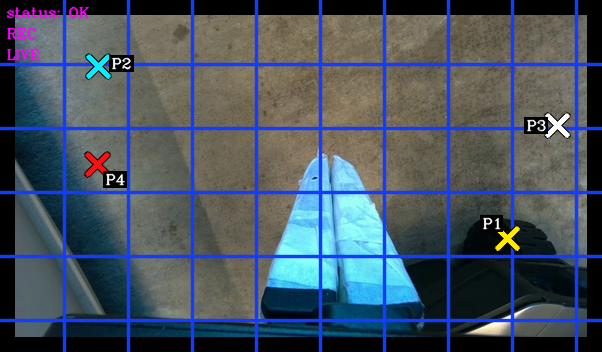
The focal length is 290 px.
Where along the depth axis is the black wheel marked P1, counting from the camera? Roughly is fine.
43 centimeters
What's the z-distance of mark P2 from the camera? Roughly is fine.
45 centimeters
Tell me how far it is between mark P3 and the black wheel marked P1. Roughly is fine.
21 centimeters
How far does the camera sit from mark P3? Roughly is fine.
46 centimeters
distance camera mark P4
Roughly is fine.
49 centimeters
